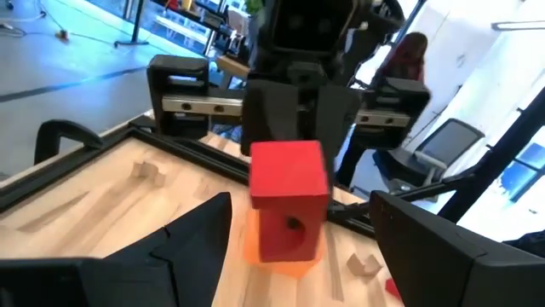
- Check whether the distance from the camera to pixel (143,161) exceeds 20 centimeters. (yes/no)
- yes
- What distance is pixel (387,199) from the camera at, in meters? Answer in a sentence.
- The z-distance from the camera to pixel (387,199) is 0.094 meters.
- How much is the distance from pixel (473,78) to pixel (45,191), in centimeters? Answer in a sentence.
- In the real scene, pixel (473,78) and pixel (45,191) are separated by 465.8 centimeters, point to point.
